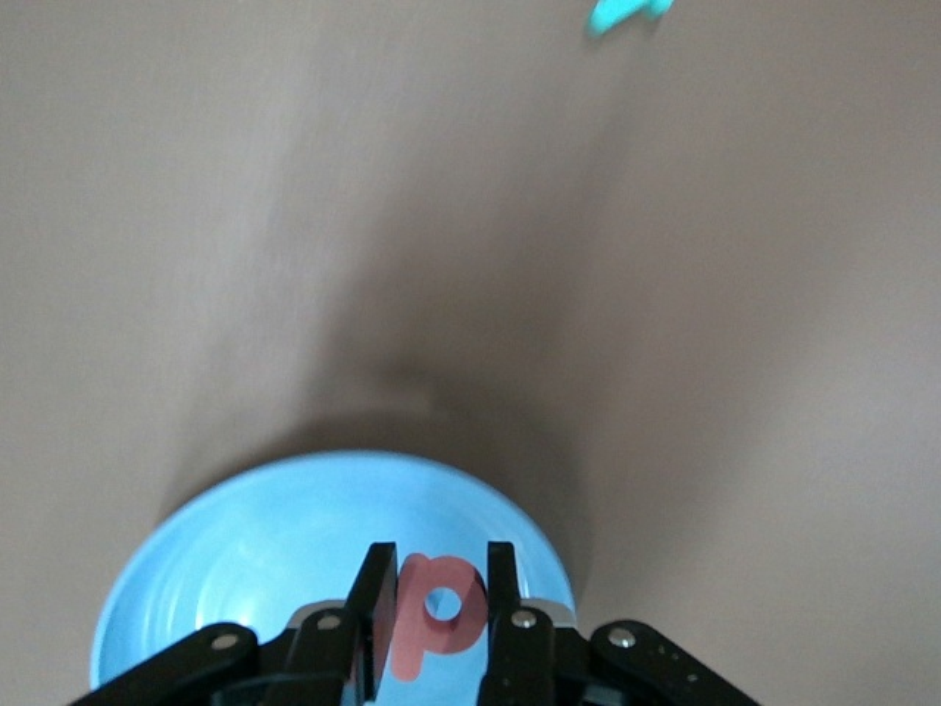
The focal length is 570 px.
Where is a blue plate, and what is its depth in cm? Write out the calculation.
Position in the image: (272, 543)
Endpoints: (115, 585), (527, 517)
Span in the image = sqrt((527 - 115)^2 + (585 - 517)^2) = 418 px
Real span ≈ 16.3 cm
Depth = focal length * real span / span in the image = 570 * 16.3 / 418 = 22.2 cm
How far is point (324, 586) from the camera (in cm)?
24.9
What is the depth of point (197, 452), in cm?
23.5
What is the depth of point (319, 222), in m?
0.224
